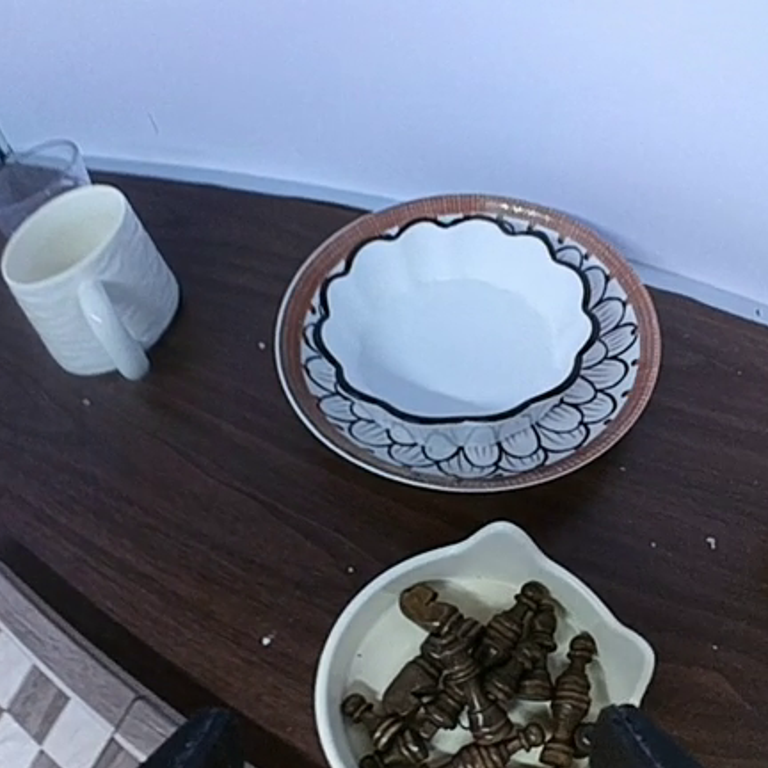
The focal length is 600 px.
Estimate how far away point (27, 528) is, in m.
0.308
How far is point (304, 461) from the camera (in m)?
0.319
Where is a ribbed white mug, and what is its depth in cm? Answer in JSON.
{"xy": [88, 276], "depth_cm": 30.2}
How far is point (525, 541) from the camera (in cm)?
22.9
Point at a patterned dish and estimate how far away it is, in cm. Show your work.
Pixel: (530, 443)
Opposite edges: (276, 344), (658, 344)
Size in the image = 658 − 276 = 382 px
Real size ≈ 20.2 cm
Distance from the camera = focal length × real size / size in the image = 600 × 20.2 / 382 = 31.7 cm
